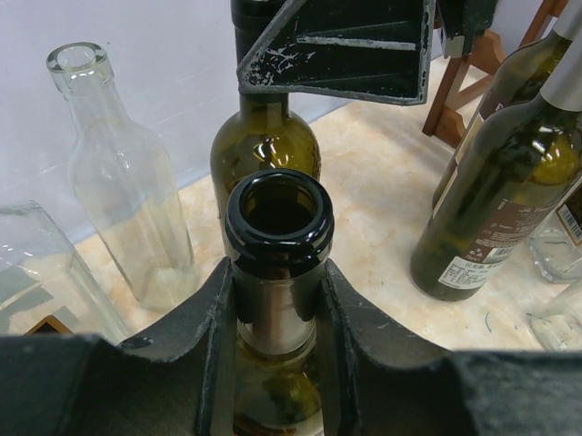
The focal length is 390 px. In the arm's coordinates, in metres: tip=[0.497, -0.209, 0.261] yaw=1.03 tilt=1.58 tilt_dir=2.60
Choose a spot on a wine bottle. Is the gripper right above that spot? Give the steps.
Wine bottle: pixel (278, 213)
Where the gripper would land: (279, 268)
Gap right in the image ~ 0.001 m
Gap up in the image ~ -0.007 m (measured parallel to the ground, though from here the point appears above the landing spot)
Image right, in the arm's axes = (cos(yaw), sin(yaw)) = (cos(1.03), sin(1.03)) = (0.515, 0.857)
Image up, in the arm's axes = (-sin(yaw), cos(yaw)) = (-0.857, 0.515)
Move = gap right * image right + gap up * image up = 0.001 * (0.515, 0.857) + (-0.007) * (-0.857, 0.515) = (0.007, -0.003) m
Goal = tip + move = (0.497, -0.209) + (0.007, -0.003) = (0.504, -0.212) m
Distance to move = sqrt(0.007**2 + (-0.003)**2) = 0.008 m
Lined up (within 0.02 m)? 0.008 < 0.02, so yes
